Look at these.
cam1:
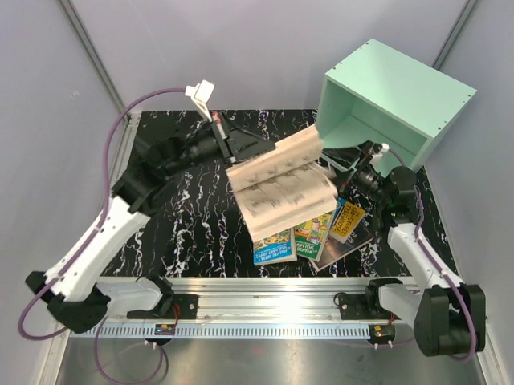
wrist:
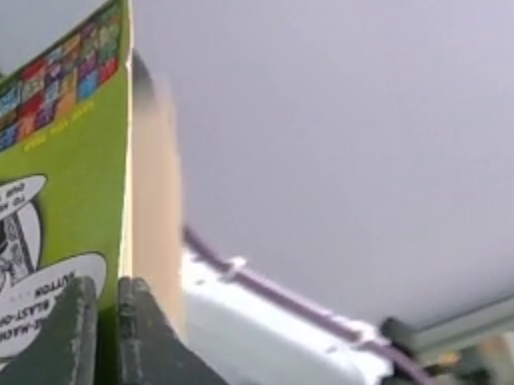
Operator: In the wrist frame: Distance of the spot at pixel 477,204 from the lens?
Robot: 82.8 cm
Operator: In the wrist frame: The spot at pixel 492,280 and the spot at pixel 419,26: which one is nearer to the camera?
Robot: The spot at pixel 419,26
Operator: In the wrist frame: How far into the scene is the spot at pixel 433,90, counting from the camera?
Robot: 77.2 cm
